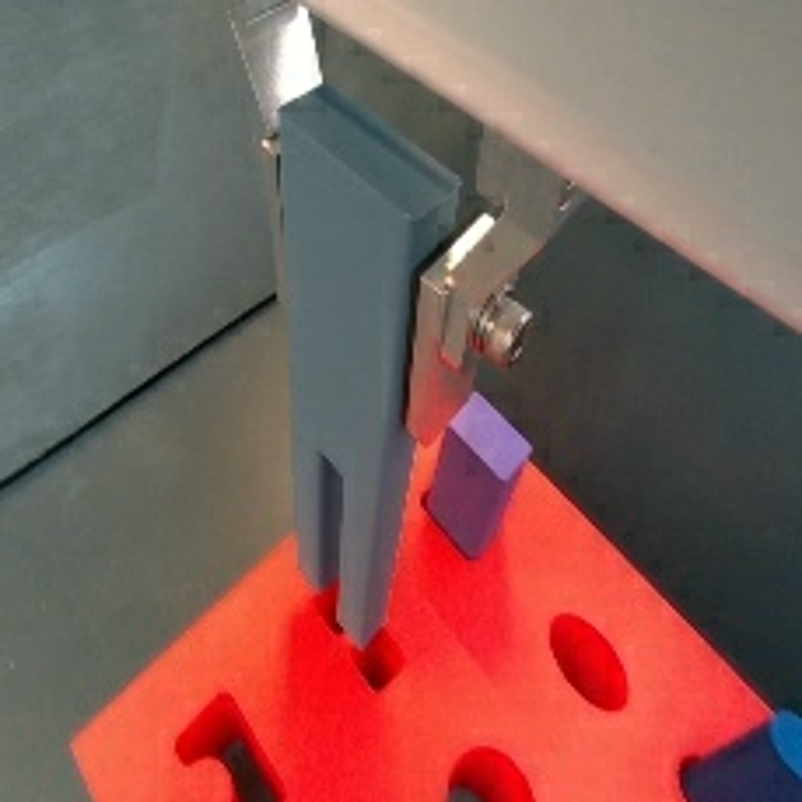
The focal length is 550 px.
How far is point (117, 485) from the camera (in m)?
0.33
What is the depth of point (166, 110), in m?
0.37
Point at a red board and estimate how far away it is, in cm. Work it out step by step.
Pixel: (541, 677)
Edges: (145, 674), (733, 674)
Size in the image = 733 - 145 = 588 px
Real size ~ 25.6 cm
Depth = focal length * real size / size in the image = 550 * 25.6 / 588 = 23.9 cm
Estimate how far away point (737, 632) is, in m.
0.28
